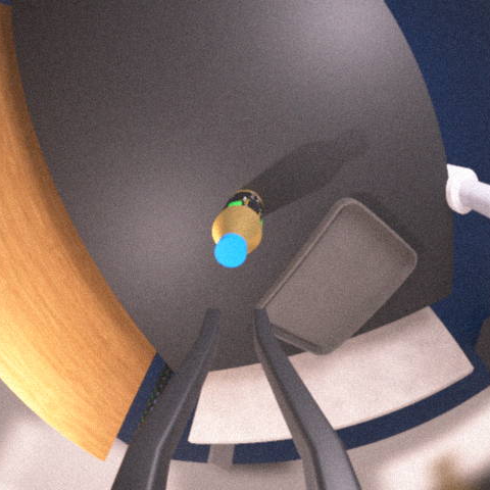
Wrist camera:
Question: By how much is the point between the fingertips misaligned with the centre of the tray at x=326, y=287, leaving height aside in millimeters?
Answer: 222 millimetres

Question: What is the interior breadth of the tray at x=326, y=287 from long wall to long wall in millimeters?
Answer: 201 millimetres

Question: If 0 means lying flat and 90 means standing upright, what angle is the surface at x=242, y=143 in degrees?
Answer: 0°

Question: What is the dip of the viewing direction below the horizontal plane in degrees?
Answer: 67°

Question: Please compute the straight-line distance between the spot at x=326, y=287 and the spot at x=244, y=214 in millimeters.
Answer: 260 millimetres

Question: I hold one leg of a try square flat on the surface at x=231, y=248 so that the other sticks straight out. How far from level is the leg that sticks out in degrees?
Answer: 90°

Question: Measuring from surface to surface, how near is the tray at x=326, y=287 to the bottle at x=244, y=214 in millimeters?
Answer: 93 millimetres

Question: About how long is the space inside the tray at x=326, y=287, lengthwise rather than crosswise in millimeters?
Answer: 293 millimetres

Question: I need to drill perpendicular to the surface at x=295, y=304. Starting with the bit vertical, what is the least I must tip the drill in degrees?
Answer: 0°

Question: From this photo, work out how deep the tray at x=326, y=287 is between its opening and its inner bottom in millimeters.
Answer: 21 millimetres

